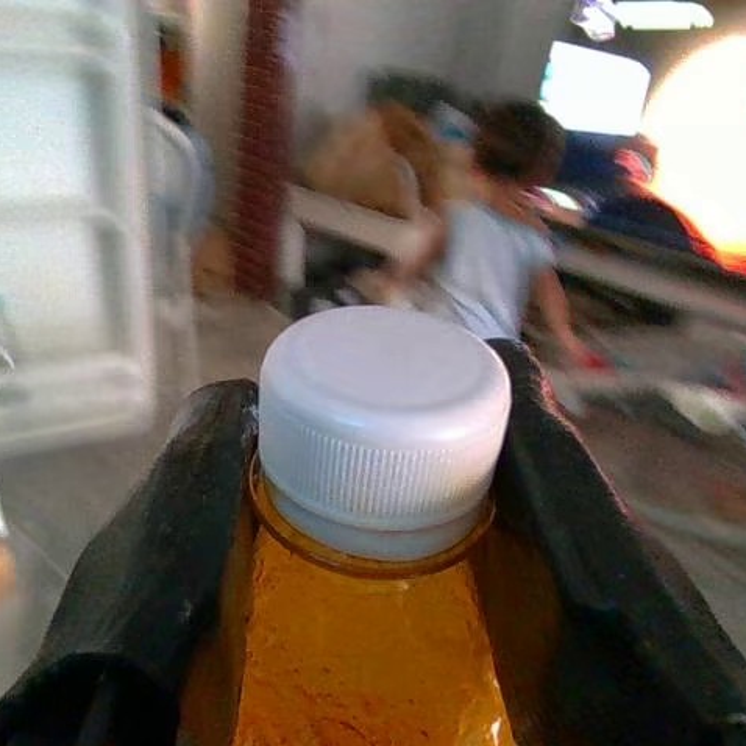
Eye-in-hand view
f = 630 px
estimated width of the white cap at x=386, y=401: 2.7 cm
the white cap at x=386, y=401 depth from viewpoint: 6.5 cm
